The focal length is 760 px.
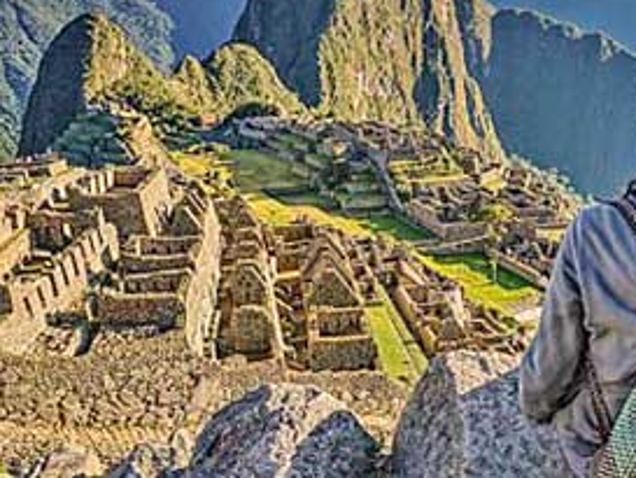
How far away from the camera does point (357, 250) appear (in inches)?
1156

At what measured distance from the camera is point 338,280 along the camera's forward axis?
19.7m

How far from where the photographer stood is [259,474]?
3561 mm

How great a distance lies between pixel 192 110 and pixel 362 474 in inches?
3200

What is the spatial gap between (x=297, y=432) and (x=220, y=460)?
0.39m

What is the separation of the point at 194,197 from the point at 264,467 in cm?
2434

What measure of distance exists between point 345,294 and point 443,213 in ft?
80.3

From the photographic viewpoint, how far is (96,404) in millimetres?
11683

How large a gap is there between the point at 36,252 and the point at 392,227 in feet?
87.9

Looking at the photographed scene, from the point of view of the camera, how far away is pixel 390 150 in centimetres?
5494

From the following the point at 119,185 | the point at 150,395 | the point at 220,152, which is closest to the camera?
the point at 150,395

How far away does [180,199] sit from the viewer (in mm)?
27797

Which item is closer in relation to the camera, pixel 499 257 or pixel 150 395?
pixel 150 395

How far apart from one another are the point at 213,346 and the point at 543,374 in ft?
46.9

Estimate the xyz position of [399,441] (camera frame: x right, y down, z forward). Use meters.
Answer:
(0.42, 1.05, 3.88)

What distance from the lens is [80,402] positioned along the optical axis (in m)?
11.7

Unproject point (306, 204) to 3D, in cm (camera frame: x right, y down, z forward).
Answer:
(-56, -208, 4692)

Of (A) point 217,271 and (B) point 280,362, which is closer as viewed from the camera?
(B) point 280,362

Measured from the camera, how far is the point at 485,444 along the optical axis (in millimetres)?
3250

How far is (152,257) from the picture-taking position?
60.1 feet

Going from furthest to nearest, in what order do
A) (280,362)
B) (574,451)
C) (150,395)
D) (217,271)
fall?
(217,271) → (280,362) → (150,395) → (574,451)

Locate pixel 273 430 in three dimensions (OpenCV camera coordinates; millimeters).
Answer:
(-208, 944, 3808)

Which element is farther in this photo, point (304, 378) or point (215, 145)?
point (215, 145)
